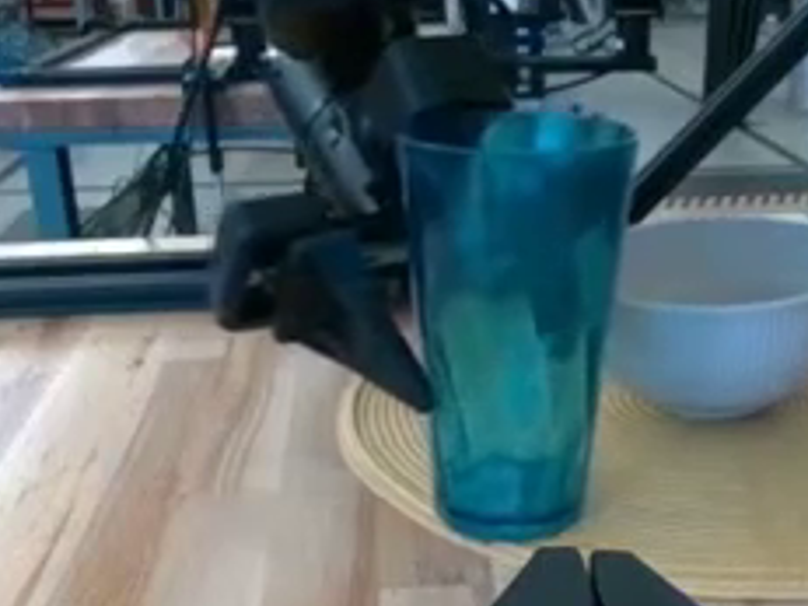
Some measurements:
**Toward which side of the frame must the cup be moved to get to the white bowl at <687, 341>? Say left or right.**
Right.

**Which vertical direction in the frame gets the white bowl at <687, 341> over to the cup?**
Up.

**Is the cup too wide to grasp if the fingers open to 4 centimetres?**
Yes.

